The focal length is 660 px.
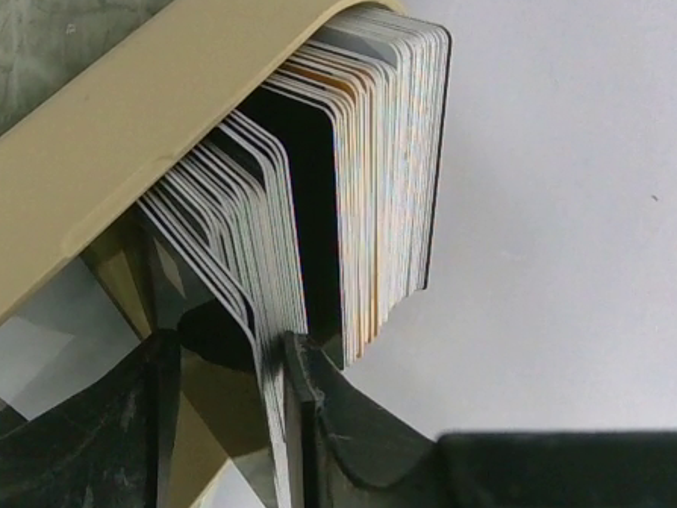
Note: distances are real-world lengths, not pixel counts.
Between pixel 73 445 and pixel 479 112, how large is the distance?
0.225 metres

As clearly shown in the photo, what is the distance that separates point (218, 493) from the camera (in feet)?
1.060

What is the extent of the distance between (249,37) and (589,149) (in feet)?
0.541

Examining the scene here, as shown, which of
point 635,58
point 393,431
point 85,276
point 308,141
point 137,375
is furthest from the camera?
point 635,58

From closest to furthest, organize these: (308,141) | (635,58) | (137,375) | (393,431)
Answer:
1. (393,431)
2. (137,375)
3. (308,141)
4. (635,58)

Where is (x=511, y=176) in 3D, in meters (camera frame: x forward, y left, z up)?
(0.266, -0.066, 0.030)

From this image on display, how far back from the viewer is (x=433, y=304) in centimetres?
28.3

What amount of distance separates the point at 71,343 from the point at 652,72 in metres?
0.212

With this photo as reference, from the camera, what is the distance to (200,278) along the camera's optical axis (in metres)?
0.125

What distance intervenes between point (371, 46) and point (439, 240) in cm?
15.4

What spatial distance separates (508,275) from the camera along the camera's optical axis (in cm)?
26.9

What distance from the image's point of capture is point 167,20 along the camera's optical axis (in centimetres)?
13.7

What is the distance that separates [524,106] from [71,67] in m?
0.180

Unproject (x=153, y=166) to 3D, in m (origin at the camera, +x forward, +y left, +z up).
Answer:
(0.110, 0.032, 0.015)

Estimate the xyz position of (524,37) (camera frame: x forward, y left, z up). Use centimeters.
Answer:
(26.1, -7.0, 8.2)

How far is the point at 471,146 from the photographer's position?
0.272m

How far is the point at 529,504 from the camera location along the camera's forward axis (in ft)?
0.107

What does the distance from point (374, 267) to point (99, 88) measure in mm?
74

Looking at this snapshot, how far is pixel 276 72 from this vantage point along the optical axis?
13.0 cm

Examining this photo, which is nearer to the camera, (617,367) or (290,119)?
(290,119)

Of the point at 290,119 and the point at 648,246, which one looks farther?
the point at 648,246

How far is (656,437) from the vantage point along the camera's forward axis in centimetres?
3.6
